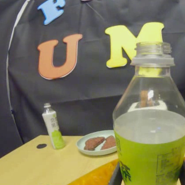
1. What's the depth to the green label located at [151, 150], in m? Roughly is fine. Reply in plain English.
The distance from the camera to the green label located at [151, 150] is 0.08m.
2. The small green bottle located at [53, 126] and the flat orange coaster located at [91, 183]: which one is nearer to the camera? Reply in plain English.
Depth-wise, of the small green bottle located at [53, 126] and the flat orange coaster located at [91, 183], the nearer is the flat orange coaster.
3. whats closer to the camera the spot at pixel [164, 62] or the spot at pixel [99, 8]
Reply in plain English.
Out of the spot at pixel [164, 62] and the spot at pixel [99, 8], closest to the camera is the spot at pixel [164, 62].
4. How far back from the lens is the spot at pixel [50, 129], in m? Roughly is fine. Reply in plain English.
From the viewpoint of this photo, the spot at pixel [50, 129] is 0.54m away.
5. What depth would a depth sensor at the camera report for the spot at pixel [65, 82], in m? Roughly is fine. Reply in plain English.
From where the picture was taken, the spot at pixel [65, 82] is about 0.79m away.
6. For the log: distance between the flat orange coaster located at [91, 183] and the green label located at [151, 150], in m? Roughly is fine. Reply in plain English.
The distance from the flat orange coaster located at [91, 183] to the green label located at [151, 150] is 0.06m.
